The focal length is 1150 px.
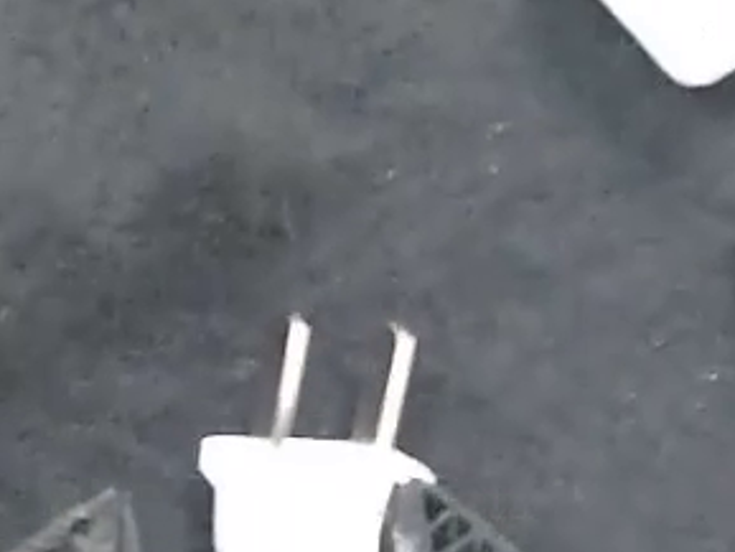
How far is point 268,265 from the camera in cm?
13.9

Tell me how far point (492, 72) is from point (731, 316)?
41 millimetres

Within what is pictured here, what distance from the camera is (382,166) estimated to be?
0.14 m

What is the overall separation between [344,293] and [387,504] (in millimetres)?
26

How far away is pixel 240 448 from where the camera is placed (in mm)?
134

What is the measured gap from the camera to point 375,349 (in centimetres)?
14.0

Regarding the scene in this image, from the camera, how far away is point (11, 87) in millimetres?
138

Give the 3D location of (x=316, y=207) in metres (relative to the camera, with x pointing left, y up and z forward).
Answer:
(0.006, 0.008, 0.141)

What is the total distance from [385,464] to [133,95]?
0.05m

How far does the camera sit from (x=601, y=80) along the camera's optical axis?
0.478 ft

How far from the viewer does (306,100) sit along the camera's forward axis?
0.465ft

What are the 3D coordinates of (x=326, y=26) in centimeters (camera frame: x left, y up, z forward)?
(0.5, 3.0, 14.3)

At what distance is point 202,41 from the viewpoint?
14.1 cm
